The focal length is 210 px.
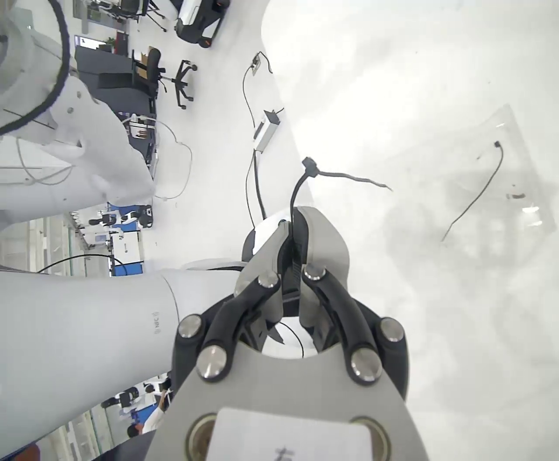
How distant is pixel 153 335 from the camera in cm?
37.0

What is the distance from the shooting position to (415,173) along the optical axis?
0.704ft

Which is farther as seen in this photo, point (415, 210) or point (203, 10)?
point (203, 10)

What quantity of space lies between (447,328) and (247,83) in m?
2.034

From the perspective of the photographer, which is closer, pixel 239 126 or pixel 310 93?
pixel 310 93

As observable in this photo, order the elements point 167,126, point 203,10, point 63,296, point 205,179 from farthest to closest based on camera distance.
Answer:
point 167,126 → point 205,179 → point 203,10 → point 63,296

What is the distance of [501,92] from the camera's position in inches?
6.36

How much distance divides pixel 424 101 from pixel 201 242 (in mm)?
2636

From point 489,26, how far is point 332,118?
0.544ft

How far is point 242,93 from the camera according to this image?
1774 millimetres

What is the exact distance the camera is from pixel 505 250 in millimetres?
167

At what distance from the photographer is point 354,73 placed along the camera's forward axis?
0.840 ft

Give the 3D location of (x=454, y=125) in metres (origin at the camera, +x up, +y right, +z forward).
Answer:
(0.086, 0.151, 0.188)

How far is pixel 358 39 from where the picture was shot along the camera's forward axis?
249mm

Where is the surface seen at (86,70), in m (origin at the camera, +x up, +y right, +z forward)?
(2.318, -3.138, 2.913)

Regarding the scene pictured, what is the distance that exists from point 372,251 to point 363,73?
0.213m

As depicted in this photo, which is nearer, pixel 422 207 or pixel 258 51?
pixel 422 207

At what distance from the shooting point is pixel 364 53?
0.245 meters

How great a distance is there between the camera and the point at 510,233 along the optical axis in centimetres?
16.4

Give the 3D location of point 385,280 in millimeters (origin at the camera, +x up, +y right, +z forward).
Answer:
(-69, 113, 244)

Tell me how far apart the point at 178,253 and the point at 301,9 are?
11.323 feet

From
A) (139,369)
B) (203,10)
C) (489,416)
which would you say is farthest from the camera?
(203,10)

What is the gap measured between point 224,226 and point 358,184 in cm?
196.7
